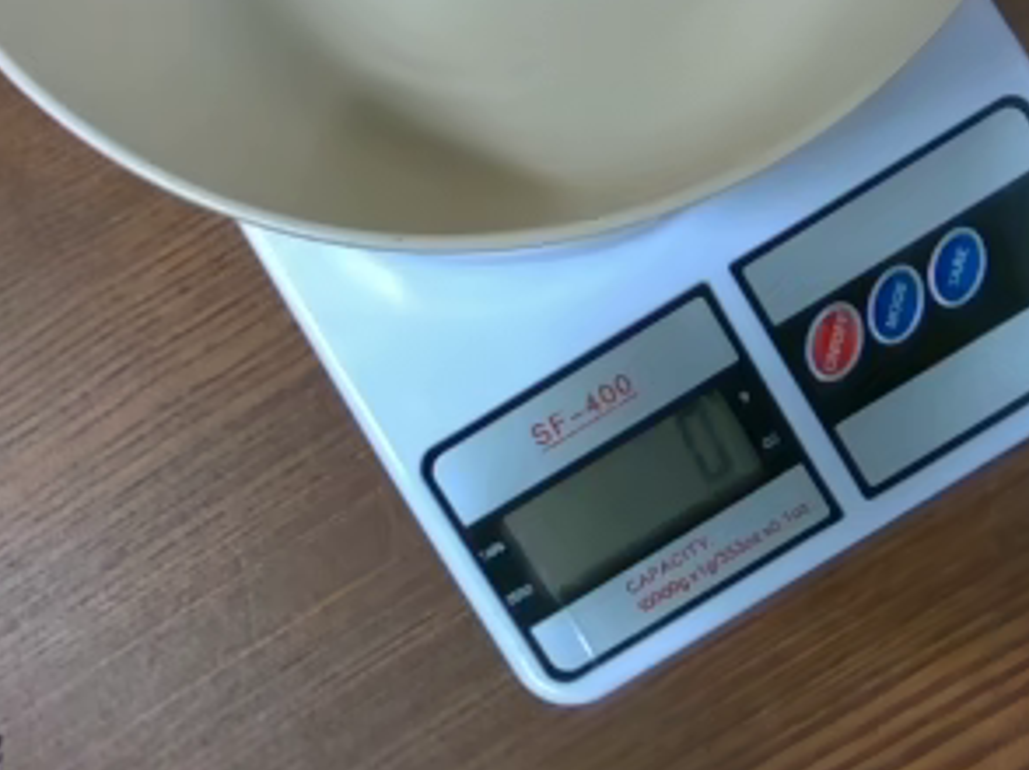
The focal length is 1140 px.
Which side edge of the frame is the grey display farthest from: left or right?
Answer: Left
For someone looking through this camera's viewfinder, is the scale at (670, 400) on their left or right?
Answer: Right
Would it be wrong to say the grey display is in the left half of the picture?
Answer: Yes
